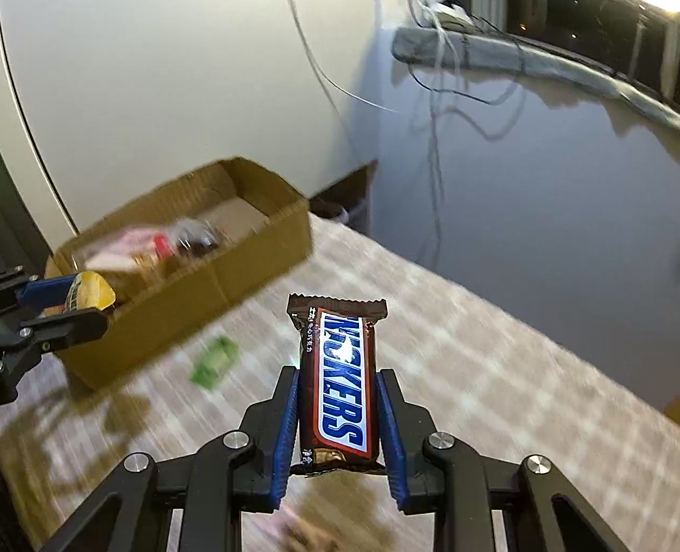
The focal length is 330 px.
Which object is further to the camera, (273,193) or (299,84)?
(299,84)

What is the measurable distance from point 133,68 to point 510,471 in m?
0.46

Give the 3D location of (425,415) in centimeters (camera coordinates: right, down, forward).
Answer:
(2.5, 4.0, 8.7)

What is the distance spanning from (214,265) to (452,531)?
0.23m

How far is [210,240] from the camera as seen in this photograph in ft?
0.87

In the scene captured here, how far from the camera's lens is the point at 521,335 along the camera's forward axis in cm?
24.2

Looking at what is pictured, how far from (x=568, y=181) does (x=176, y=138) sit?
0.63m

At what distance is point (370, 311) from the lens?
0.13m

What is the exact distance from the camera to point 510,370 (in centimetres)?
22.0

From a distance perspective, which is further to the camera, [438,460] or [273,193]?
[273,193]

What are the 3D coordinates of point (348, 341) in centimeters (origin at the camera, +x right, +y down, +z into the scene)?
(0.3, 2.4, 11.7)

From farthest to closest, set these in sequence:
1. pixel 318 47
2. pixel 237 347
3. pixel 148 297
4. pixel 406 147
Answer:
pixel 406 147, pixel 318 47, pixel 237 347, pixel 148 297

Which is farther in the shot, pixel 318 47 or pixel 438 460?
pixel 318 47

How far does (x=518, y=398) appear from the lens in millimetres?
203

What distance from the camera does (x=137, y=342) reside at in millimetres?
223

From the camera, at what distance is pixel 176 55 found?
307mm

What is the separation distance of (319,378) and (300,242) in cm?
20.8

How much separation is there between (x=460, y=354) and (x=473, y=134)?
0.49m

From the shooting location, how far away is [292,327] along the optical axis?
26.2 centimetres

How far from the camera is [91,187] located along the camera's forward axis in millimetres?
305

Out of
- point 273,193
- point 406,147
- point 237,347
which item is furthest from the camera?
point 406,147

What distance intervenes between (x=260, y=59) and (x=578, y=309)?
754 mm

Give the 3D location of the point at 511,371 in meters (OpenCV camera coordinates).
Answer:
(0.131, 0.071, 0.219)
